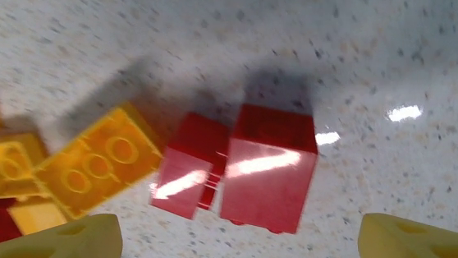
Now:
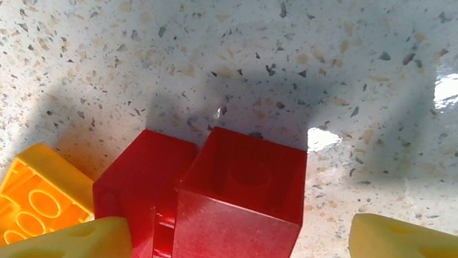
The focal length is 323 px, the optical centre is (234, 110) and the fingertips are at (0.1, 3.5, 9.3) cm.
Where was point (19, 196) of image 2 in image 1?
[96, 142]
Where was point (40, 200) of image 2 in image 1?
[117, 147]
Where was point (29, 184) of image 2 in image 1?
[113, 132]
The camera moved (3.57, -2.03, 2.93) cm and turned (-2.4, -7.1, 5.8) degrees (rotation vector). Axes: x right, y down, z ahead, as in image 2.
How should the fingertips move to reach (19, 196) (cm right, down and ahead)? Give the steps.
Same point in image 1: (96, 142)
Lens distortion: small
Without the rotation = (96, 142) rotated by (2.4, 7.1, -5.8) degrees = (145, 138)
Parallax in x = 145 - 19 = 126 px
Pixels from centre = 145 - 234 = -89 px
Depth = (focal length * move right - pixels from centre * move ahead) / parallax = (323 * 3.57 - (-89) * 2.93) / 126 = (1153.11 - (-260.77)) / 126 = 1413.88 / 126 = 11.2 cm
Right of the camera: about -7.6 cm
Down from the camera: about 3.1 cm
From the fingertips = (right, down, depth) - fingertips = (-7.6, 3.1, 11.2) - (0.1, 3.5, 9.3) = (-7.7, -0.4, 1.9) cm
Between the fingers? no
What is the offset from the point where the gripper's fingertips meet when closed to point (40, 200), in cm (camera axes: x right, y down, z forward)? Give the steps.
Same point in image 1: (117, 147)
Lens distortion: small
Without the rotation = (117, 147) rotated by (2.4, 7.1, -5.8) degrees = (164, 141)
Parallax in x = 164 - 40 = 124 px
Pixels from centre = 164 - 234 = -70 px
Depth = (focal length * move right - pixels from centre * move ahead) / parallax = (323 * 3.57 - (-70) * 2.93) / 124 = (1153.11 - (-205.1)) / 124 = 1358.21 / 124 = 11.0 cm
Right of the camera = (x - centre x) * depth / focal length = (40 - 234) * 11.0 / 323 = -6.6 cm
Down from the camera = (y - centre y) * depth / focal length = (200 - 110) * 11.0 / 323 = 3.1 cm
From the fingertips = (right, down, depth) - fingertips = (-6.6, 3.1, 11.0) - (0.1, 3.5, 9.3) = (-6.7, -0.4, 1.7) cm
Between the fingers? no
